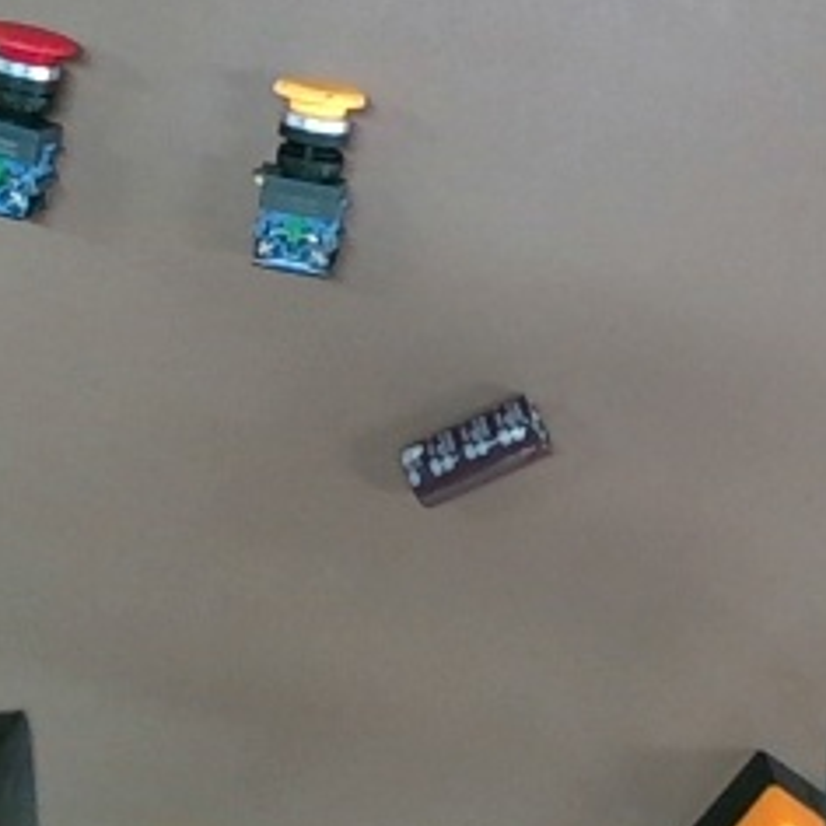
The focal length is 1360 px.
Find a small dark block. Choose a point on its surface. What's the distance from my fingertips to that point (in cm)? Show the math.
Where the fingertips would meet: at (444, 757), depth ~ 16.4 cm
Small dark block: at (442, 467), depth ~ 59.4 cm
Ahead = object depth - fingertip depth = 59.4 - 16.4 = 43.0 cm
Right of the fingertips ~ -2.9 cm
Down from the fingertips ~ 2.9 cm
Distance = sqrt(ahead**2 + right**2 + down**2) = sqrt(43.0**2 + (-2.9)**2 + 2.9**2) = 43.2 cm
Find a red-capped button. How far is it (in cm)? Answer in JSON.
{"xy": [29, 47], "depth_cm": 56.0}
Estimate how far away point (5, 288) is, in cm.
60.3
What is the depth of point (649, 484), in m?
0.62
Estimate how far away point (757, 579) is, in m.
0.63
